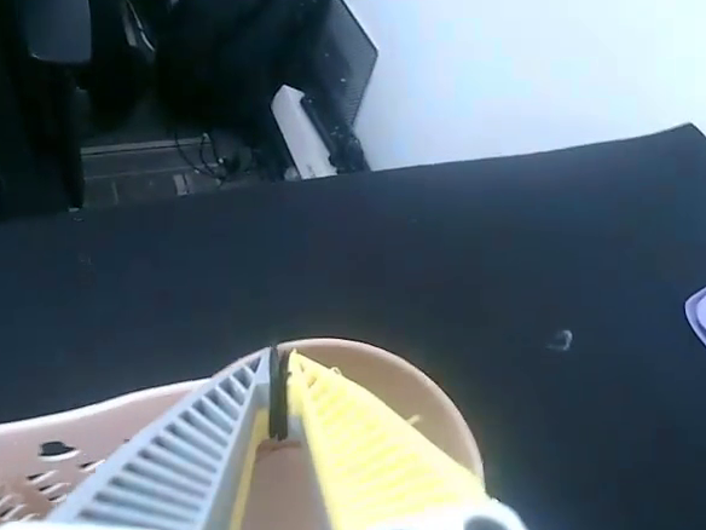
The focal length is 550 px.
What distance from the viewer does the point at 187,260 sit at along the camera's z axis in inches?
14.39

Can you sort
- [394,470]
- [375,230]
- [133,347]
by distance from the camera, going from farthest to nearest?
[375,230] → [133,347] → [394,470]

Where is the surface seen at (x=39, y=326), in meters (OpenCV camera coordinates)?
(-0.185, 0.036, 0.319)

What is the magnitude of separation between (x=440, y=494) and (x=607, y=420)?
320 millimetres

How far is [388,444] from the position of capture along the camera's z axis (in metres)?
0.097

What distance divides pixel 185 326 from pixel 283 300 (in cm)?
6.4

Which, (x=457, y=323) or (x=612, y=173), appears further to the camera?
(x=612, y=173)

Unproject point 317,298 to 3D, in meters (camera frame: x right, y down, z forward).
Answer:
(-0.024, 0.022, 0.368)

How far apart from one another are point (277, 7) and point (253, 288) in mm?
835

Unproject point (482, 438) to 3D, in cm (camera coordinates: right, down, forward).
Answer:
(7.9, 10.6, 34.1)

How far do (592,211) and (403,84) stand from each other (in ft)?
1.749

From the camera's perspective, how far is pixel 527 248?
432 millimetres

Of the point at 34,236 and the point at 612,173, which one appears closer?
the point at 34,236

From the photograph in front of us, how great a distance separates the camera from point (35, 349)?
12.27 inches

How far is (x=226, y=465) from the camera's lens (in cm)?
9.0

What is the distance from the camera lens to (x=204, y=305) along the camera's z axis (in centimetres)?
35.0

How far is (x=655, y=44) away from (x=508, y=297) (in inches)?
15.90

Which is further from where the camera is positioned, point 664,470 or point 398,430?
point 664,470

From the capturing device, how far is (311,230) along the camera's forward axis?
0.401 metres

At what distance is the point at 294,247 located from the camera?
1.277ft

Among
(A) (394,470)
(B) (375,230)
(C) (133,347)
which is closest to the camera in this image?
(A) (394,470)

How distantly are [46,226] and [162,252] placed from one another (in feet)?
0.256

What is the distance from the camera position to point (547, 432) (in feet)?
1.138
